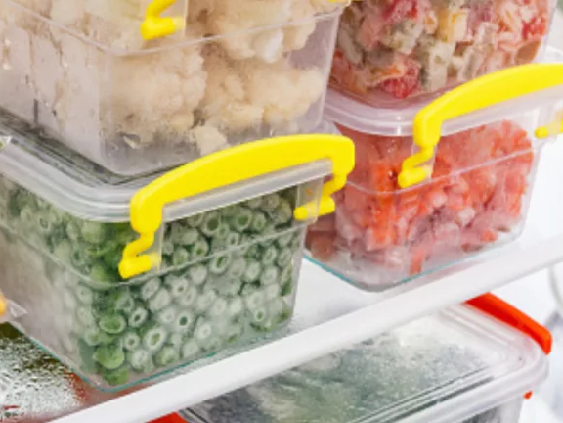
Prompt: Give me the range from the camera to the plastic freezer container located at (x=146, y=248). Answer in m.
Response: The depth is 0.594 meters.

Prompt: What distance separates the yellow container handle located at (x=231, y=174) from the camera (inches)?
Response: Estimated at 23.6 inches.

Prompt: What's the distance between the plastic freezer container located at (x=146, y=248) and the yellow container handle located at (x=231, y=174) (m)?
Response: Looks like 0.042 meters.

